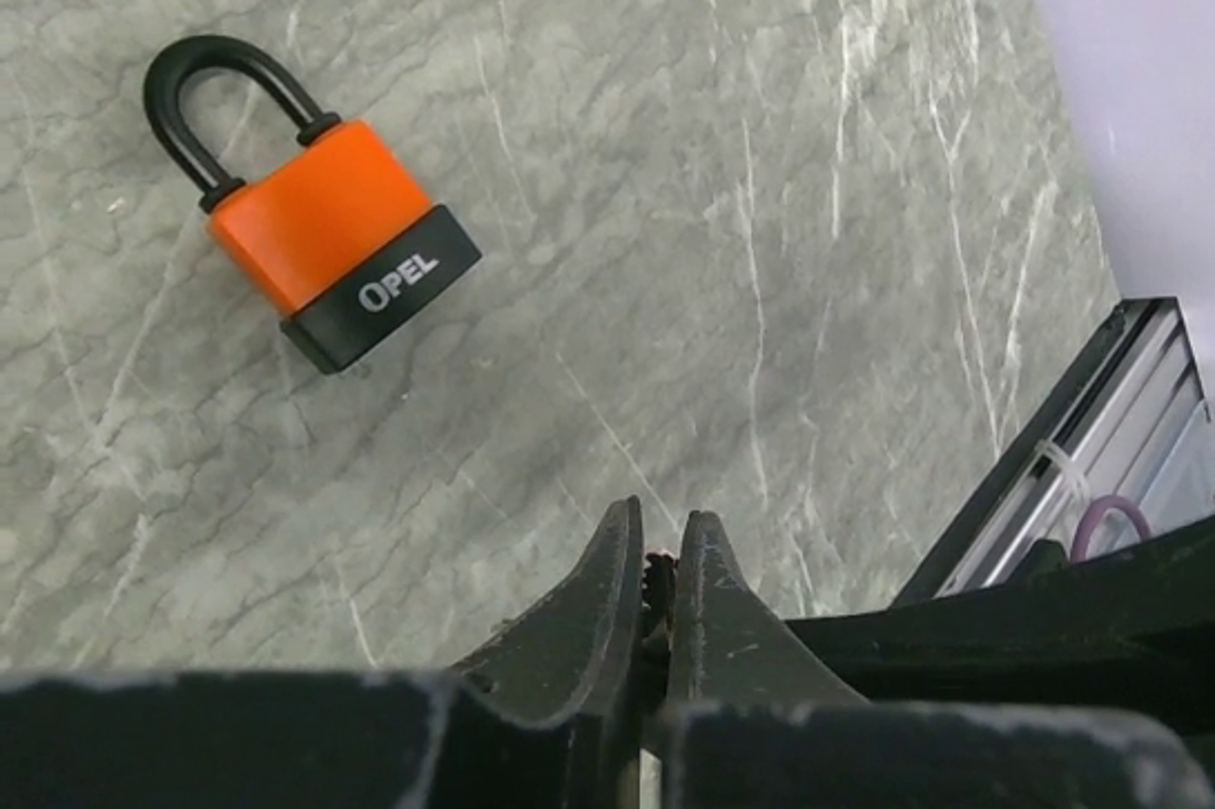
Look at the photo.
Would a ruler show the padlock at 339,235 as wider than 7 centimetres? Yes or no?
no
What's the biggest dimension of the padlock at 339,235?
The longest side of the padlock at 339,235 is approximately 7.3 centimetres.
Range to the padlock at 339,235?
The z-distance from the camera to the padlock at 339,235 is 19.2 centimetres.
